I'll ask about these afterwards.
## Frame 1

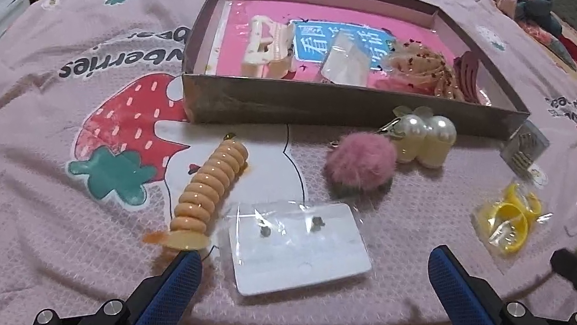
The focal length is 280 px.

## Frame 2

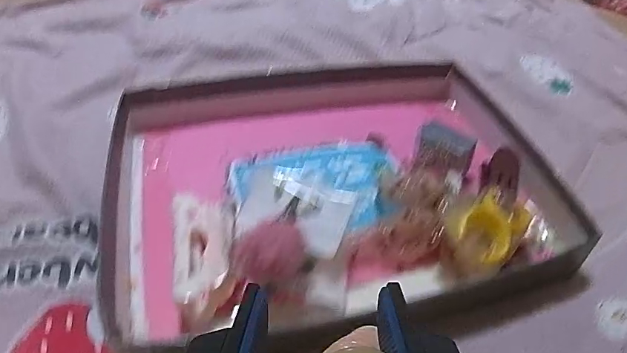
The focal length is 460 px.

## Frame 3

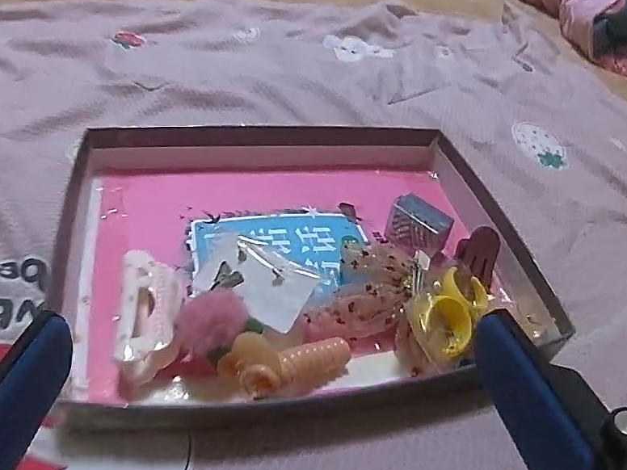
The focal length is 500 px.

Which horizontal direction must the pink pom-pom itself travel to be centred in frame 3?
Right
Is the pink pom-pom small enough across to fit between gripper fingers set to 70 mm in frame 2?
Yes
